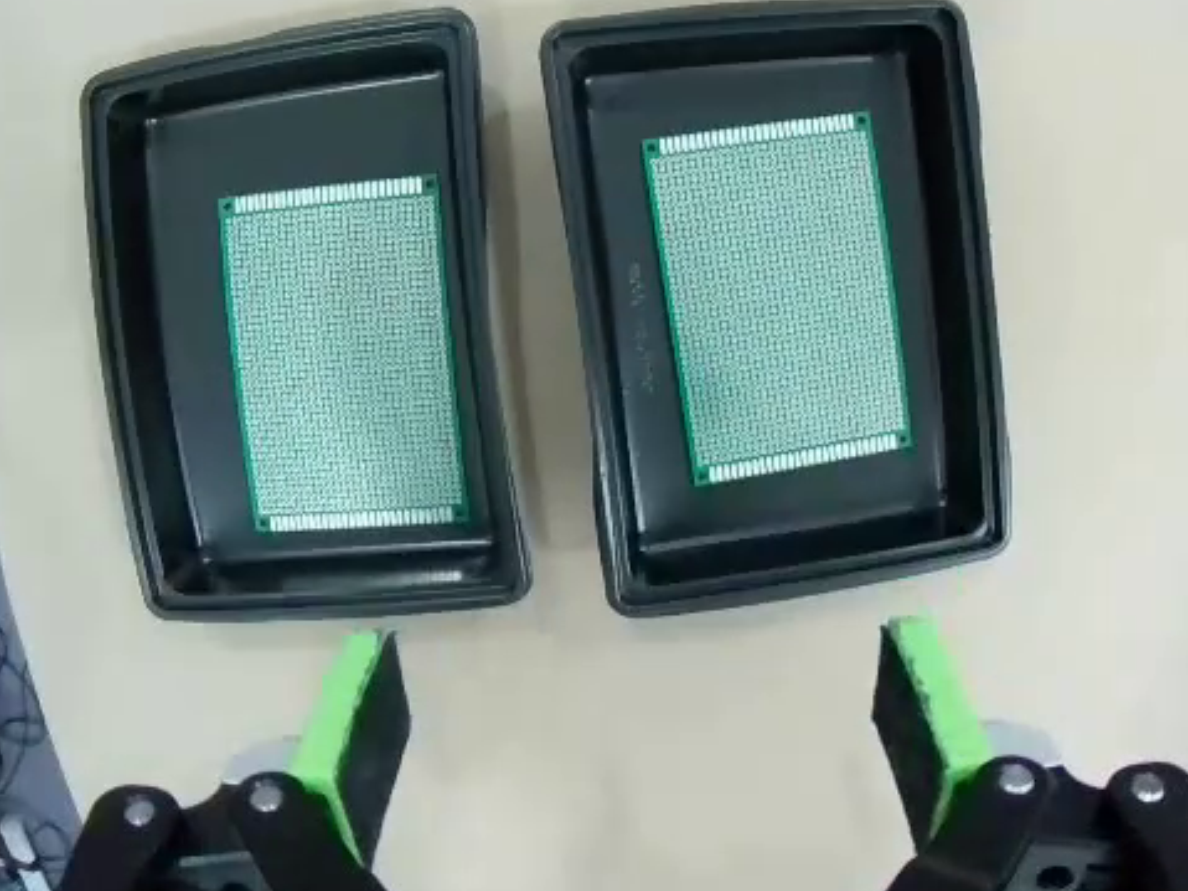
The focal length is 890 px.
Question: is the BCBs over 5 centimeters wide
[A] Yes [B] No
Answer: [A]

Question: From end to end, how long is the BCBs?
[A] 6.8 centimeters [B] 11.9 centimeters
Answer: [B]

